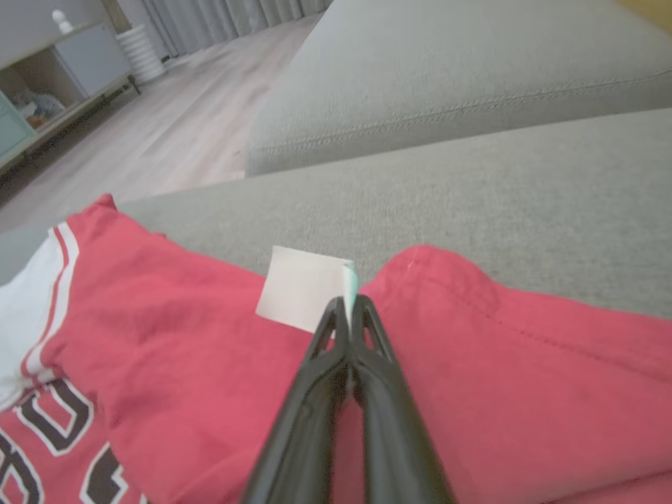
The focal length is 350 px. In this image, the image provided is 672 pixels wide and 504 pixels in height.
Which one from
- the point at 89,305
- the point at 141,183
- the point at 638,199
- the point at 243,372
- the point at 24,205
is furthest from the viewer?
the point at 24,205

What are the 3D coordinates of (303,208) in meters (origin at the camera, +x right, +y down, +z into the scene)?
(-0.022, -0.030, 0.245)

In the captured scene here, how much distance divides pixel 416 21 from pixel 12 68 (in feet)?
8.746

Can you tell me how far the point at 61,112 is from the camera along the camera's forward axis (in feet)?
7.081

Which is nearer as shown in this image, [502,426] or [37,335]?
[502,426]

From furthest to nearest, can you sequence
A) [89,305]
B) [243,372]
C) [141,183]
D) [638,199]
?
[141,183] → [89,305] → [638,199] → [243,372]

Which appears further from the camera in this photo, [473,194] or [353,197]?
[353,197]

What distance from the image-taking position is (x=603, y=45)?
15.10 inches

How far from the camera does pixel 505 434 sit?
9.6 cm

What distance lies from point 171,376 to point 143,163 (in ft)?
5.521

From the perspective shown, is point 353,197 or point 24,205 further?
point 24,205

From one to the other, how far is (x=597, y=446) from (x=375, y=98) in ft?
1.390

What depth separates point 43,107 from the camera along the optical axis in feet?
7.031

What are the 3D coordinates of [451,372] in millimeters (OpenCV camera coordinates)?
(39, 41, 113)

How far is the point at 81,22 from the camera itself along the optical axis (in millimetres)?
2588

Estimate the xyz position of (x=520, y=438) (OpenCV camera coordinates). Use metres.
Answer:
(0.054, 0.054, 0.094)

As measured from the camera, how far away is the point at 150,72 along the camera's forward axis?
282.0 centimetres

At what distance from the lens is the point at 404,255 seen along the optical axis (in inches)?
5.73

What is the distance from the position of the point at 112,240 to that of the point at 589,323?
0.279 metres

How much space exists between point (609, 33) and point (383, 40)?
0.285m

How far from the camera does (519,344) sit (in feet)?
0.383

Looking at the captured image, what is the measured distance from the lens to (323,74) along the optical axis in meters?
0.517
